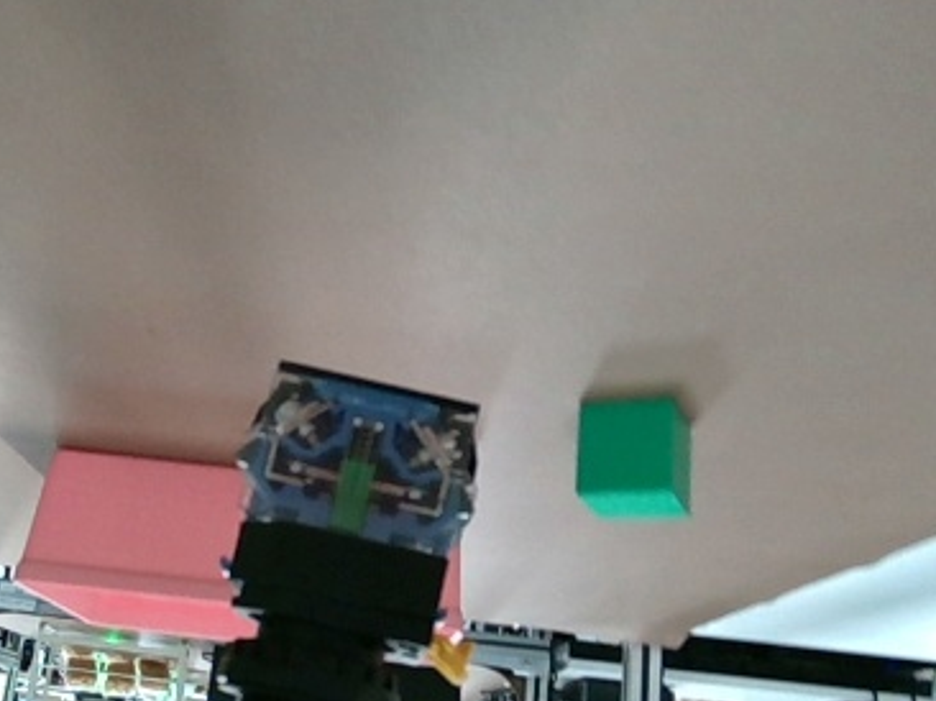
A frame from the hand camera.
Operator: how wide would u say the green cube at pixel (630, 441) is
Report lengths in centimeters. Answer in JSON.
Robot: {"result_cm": 5.5}
